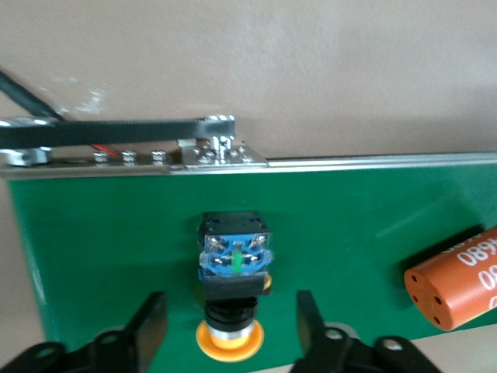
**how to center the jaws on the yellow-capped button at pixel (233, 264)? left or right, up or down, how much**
right by 0.001 m, up by 0.024 m

